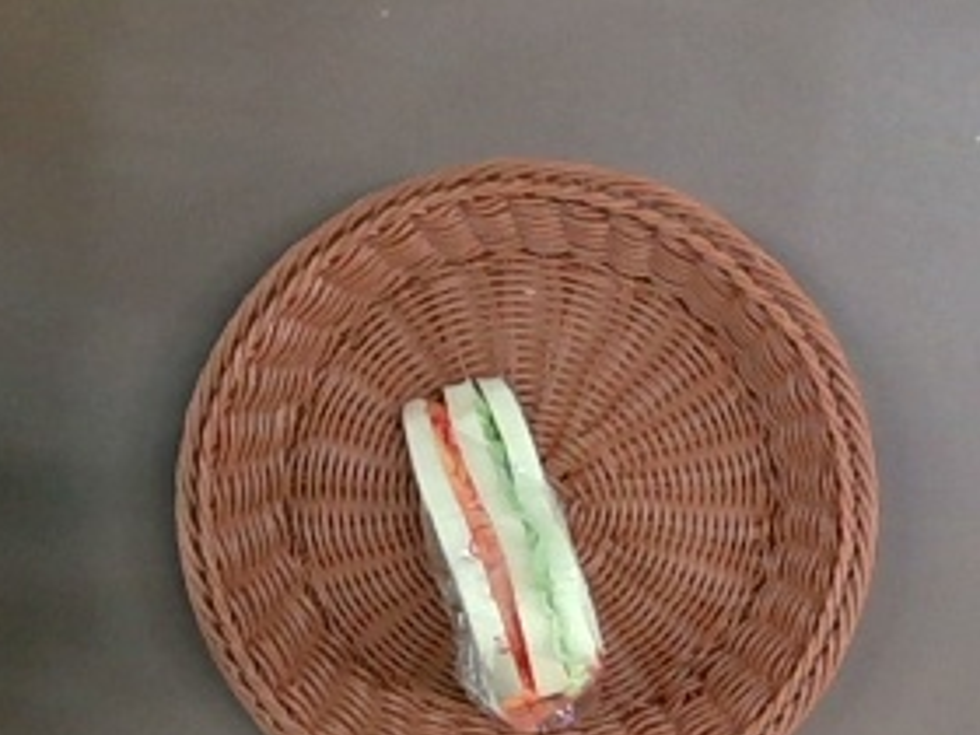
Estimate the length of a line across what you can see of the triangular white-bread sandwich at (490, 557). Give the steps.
Physical span ≈ 4.9 cm
Opposite edges: (447, 568), (569, 539)
Span in the image = √((569 - 447)² + (568 - 539)²) = 125 px
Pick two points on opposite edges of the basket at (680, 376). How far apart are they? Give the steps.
Physical span ≈ 29.0 cm
Opposite edges: (180, 504), (873, 504)
Span in the image = 873 - 180 = 693 px
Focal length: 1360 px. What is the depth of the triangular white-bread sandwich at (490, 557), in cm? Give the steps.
Distance = focal length × physical span / span in the image = 1360 × 4.9 / 125 = 53.3 cm
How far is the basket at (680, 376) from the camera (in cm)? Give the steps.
Distance = focal length × physical span / span in the image = 1360 × 29.0 / 693 = 56.9 cm
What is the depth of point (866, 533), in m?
0.571
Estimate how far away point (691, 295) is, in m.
0.587
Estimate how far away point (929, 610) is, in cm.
63.4
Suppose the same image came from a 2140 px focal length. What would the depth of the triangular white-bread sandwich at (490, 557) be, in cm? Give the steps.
Distance = focal length × physical span / span in the image = 2140 × 4.9 / 125 = 83.9 cm
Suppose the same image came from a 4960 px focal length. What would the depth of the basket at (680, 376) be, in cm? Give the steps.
Distance = focal length × physical span / span in the image = 4960 × 29.0 / 693 = 207.6 cm
